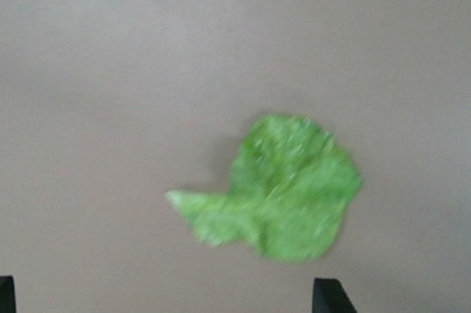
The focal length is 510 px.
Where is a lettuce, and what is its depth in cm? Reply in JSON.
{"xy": [279, 190], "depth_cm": 44.5}
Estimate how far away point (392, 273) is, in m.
0.440
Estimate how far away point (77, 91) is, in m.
0.491
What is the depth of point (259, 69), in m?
0.456
